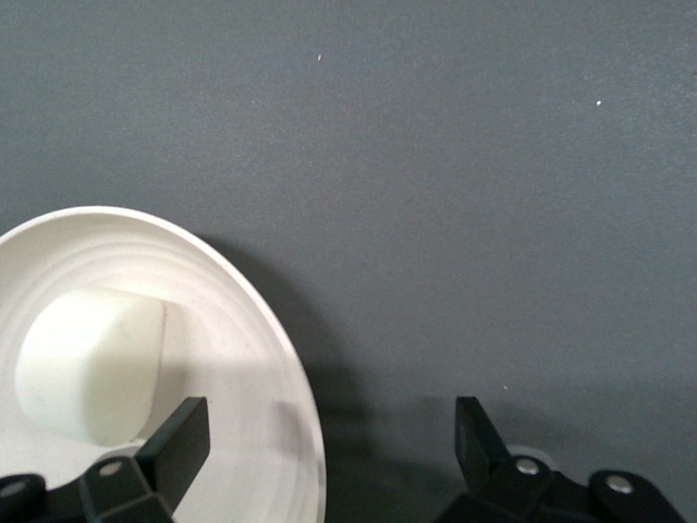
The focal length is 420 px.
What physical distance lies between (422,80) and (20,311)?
0.21m

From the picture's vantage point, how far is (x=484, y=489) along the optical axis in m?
0.10

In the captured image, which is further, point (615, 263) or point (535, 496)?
point (615, 263)

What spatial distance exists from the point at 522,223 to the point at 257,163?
0.361ft

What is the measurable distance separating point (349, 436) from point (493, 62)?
6.21 inches

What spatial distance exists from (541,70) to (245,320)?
149mm

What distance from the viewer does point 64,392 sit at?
0.14 m

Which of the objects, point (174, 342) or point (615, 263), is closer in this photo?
point (615, 263)

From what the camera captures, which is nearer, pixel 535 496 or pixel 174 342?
pixel 535 496

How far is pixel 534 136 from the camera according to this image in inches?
6.15

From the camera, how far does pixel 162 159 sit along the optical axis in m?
0.19

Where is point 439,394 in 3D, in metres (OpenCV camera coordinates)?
(0.034, 0.051, 0.164)

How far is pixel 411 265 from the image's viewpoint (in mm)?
167

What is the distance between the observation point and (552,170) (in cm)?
15.5

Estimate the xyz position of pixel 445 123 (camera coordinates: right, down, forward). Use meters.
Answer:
(0.037, -0.054, 0.163)

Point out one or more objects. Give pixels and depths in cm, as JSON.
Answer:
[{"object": "bun", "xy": [93, 365], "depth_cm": 14.7}, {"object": "plate", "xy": [256, 300], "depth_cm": 15.3}]

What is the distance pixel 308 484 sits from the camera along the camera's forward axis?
154 millimetres

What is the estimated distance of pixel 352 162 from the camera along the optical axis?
171mm
